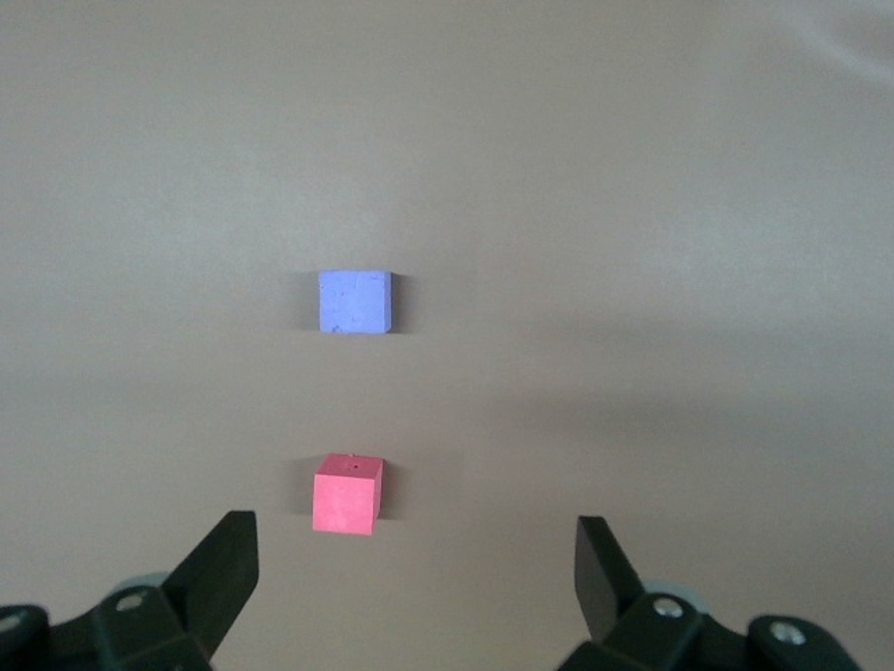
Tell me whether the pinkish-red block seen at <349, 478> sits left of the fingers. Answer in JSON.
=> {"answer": true}
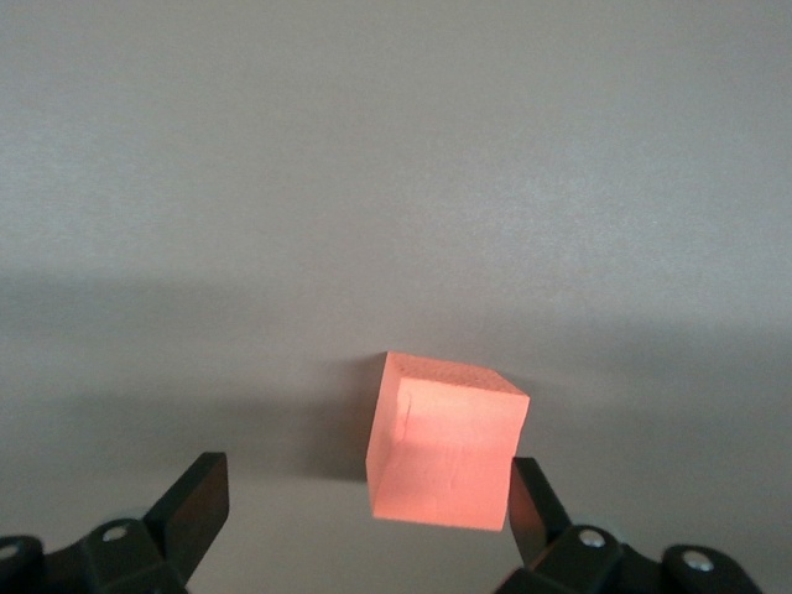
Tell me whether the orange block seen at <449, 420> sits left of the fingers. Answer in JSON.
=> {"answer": false}
